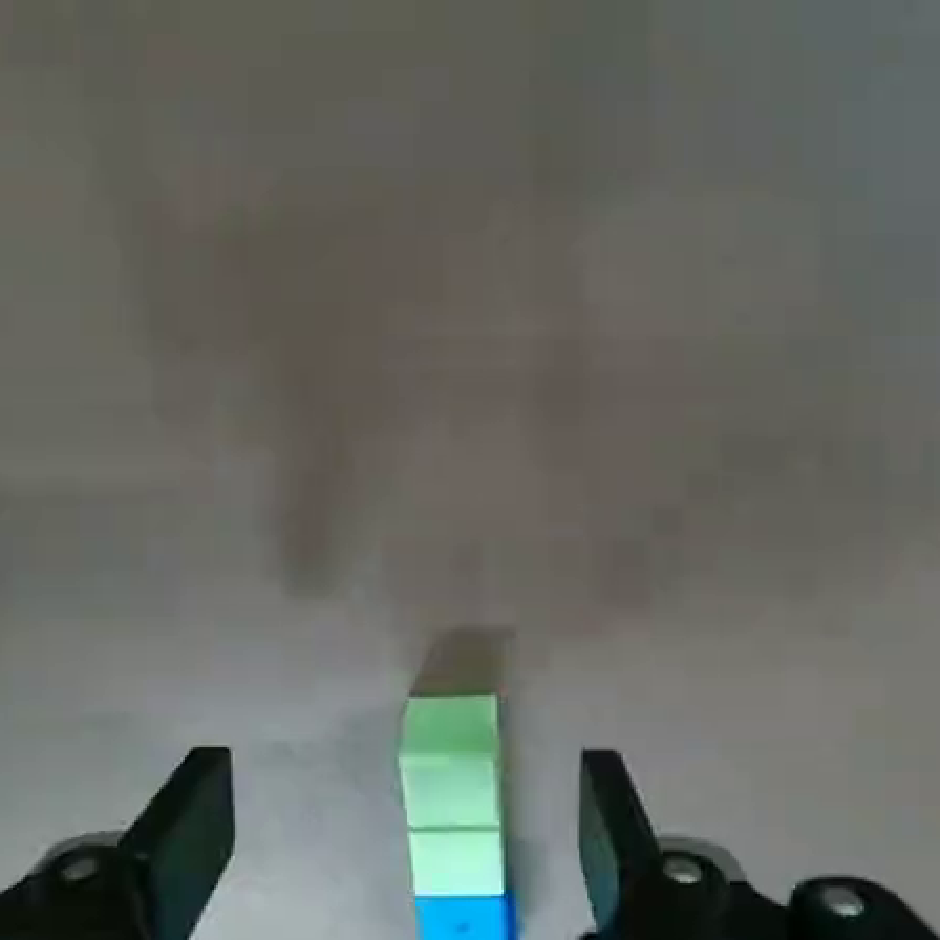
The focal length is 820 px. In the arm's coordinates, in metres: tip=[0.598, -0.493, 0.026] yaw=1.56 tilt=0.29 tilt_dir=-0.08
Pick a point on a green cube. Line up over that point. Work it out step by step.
Green cube: at (454, 779)
Spot straight below the gripper: (411, 763)
Gap right in the picture ≈ 0.008 m
Gap up in the picture ≈ -0.003 m
Picture right, in the arm's axes = (cos(yaw), sin(yaw)) = (cos(1.56), sin(1.56)) = (0.011, 1.000)
Picture up, in the arm's axes = (-sin(yaw), cos(yaw)) = (-1.000, 0.011)
Move = gap right × picture right + gap up × picture up = 0.008 × (0.011, 1.000) + (-0.003) × (-1.000, 0.011) = (0.003, 0.008) m
New position = tip + move = (0.598, -0.493) + (0.003, 0.008) = (0.601, -0.485) m
Length of the move = √(0.003² + 0.008²) = 0.009 m
Lined up already (within 0.02 m)? 0.009 < 0.02, so yes
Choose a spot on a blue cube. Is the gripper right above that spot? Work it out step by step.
Blue cube: at (466, 932)
Spot straight below the gripper: (411, 763)
Gap right in the picture ≈ 0.011 m
Gap up in the picture ≈ -0.047 m
Picture right, in the arm's axes = (cos(yaw), sin(yaw)) = (cos(1.56), sin(1.56)) = (0.011, 1.000)
Picture up, in the arm's axes = (-sin(yaw), cos(yaw)) = (-1.000, 0.011)
Move = gap right × picture right + gap up × picture up = 0.011 × (0.011, 1.000) + (-0.047) × (-1.000, 0.011) = (0.047, 0.010) m
New position = tip + move = (0.598, -0.493) + (0.047, 0.010) = (0.645, -0.483) m
Length of the move = √(0.047² + 0.010²) = 0.048 m
Lined up (within 0.02 m)? 0.048 ≥ 0.02, so no
